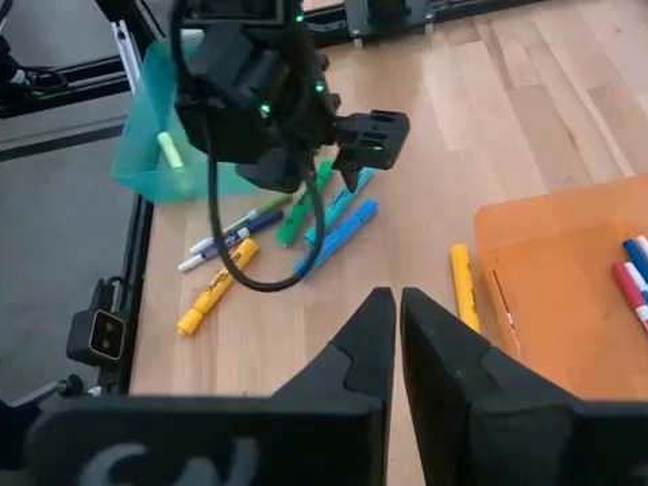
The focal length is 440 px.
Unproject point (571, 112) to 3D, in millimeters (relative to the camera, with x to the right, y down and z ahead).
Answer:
(299, -157, 506)

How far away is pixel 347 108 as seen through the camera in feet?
1.947

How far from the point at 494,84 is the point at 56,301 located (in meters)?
1.641

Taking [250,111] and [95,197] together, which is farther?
[95,197]

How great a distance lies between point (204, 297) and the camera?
1.572ft

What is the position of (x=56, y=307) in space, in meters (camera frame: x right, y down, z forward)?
(-0.937, 0.226, 1.621)

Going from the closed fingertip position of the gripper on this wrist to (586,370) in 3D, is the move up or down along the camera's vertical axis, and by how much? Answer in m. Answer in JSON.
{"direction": "down", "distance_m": 0.094}

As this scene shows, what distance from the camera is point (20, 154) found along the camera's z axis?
2128mm

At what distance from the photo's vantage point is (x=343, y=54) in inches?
25.67

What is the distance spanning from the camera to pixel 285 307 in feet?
1.538

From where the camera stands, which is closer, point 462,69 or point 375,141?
point 375,141

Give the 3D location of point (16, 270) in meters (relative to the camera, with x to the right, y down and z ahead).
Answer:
(-1.157, 0.105, 1.755)

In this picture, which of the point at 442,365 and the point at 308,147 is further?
the point at 308,147

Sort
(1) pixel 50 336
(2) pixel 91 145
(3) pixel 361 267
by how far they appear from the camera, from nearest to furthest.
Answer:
(3) pixel 361 267 → (1) pixel 50 336 → (2) pixel 91 145

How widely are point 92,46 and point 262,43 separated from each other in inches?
103.12

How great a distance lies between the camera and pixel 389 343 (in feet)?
0.249

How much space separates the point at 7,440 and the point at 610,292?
1.304 m

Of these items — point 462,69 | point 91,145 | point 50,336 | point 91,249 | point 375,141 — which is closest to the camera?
point 375,141

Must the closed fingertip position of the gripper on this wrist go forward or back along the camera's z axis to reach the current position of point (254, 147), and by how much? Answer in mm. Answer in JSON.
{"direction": "forward", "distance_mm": 194}

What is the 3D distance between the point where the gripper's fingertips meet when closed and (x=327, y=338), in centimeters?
34.2

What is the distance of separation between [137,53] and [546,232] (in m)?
0.599

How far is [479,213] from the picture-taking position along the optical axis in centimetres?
41.2

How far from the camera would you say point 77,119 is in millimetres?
2174

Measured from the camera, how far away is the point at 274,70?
0.970ft

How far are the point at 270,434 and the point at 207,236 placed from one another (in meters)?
0.524

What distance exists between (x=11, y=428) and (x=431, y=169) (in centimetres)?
117.9

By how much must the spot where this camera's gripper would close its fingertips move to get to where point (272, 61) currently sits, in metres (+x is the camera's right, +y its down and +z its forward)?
(-0.053, -0.138, 0.185)
